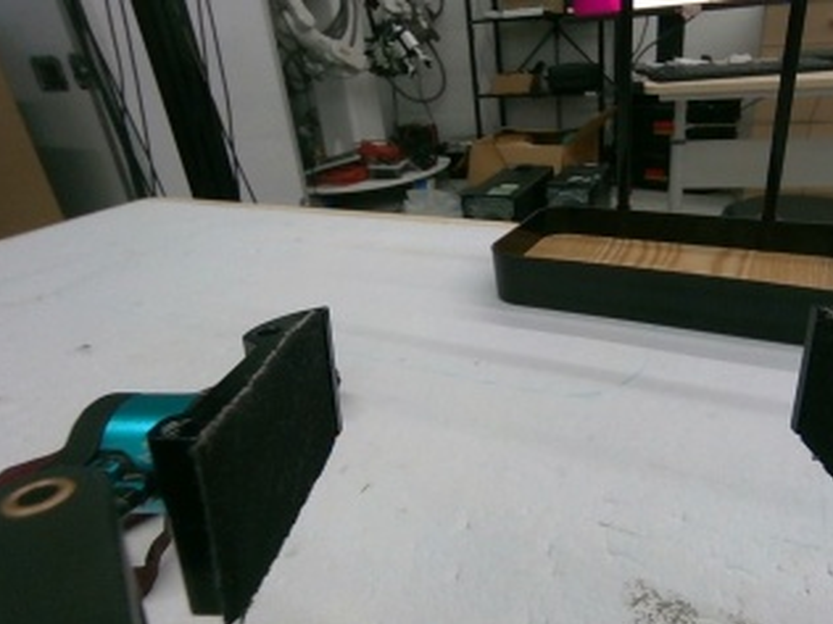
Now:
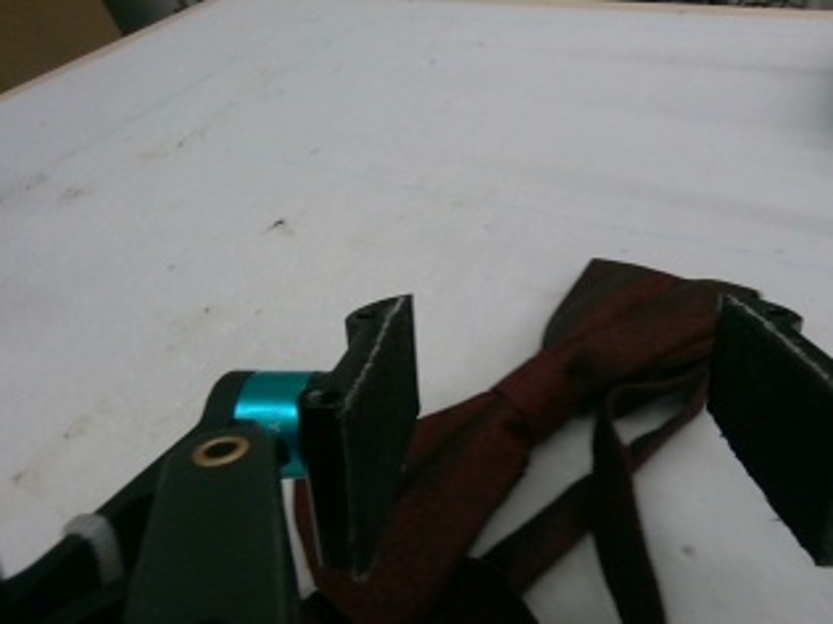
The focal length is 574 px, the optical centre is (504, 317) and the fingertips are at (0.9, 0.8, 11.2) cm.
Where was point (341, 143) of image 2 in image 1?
[159, 299]
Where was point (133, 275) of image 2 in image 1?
out of view
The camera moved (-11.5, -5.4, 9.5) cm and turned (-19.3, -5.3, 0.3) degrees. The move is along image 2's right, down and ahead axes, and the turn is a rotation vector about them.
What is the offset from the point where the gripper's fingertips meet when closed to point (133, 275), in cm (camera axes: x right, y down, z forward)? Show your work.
In image 1: out of view, so can't triangulate
Depth ≈ 22.2 cm
Right of the camera ≈ -14.5 cm
Down from the camera ≈ -1.7 cm
Offset = (right, down, depth) - fingertips = (-14.5, -1.7, 22.2) - (0.9, 0.8, 11.2) = (-15.4, -2.5, 11.0) cm
Would the fingertips close on that exact spot? no
